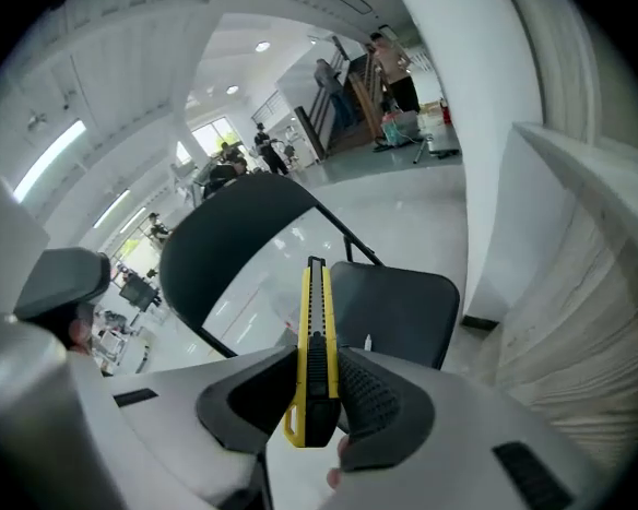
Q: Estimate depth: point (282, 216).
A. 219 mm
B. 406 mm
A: B
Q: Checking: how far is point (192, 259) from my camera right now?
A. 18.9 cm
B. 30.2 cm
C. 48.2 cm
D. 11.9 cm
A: B
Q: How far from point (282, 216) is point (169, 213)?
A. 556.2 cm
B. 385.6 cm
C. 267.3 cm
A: B
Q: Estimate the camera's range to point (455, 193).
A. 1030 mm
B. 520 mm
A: A
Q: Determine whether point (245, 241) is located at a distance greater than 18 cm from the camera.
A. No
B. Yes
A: B
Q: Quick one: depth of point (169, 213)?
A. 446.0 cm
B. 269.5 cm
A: B
